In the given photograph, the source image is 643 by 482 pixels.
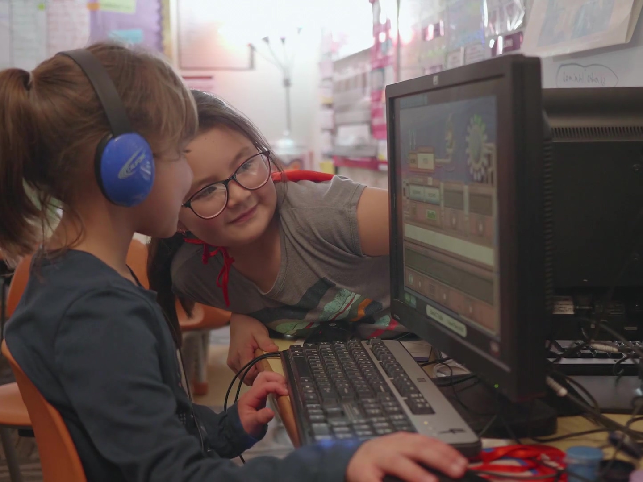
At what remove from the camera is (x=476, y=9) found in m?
2.28

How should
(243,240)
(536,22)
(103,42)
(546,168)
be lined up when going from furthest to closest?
(536,22) → (243,240) → (103,42) → (546,168)

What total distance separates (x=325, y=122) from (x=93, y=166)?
3.48 m

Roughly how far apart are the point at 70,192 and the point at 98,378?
0.81 feet

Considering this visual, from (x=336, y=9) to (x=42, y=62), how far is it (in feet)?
11.4

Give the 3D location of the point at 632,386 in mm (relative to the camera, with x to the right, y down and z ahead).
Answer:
(382, 179, 877)

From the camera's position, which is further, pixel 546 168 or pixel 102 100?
pixel 102 100

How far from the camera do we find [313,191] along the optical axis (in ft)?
4.52

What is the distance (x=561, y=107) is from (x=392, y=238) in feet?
0.93

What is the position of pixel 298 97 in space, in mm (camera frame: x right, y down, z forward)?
(-151, -922, 4553)

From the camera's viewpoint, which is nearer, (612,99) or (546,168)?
(546,168)

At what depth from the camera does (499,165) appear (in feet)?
2.11

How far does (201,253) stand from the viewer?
4.43 feet

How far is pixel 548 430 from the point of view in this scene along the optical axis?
0.75 m

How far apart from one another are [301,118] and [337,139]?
700mm

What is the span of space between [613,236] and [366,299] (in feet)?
1.74

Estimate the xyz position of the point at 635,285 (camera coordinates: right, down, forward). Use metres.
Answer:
(0.40, 0.06, 0.90)

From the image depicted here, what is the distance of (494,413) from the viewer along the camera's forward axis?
780 mm

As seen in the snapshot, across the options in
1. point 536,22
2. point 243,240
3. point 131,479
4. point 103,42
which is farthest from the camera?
point 536,22

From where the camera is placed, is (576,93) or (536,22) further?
(536,22)

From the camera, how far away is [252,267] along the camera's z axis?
1.33 meters

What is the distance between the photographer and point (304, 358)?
0.95 meters

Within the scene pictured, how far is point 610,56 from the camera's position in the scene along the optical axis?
59.1 inches
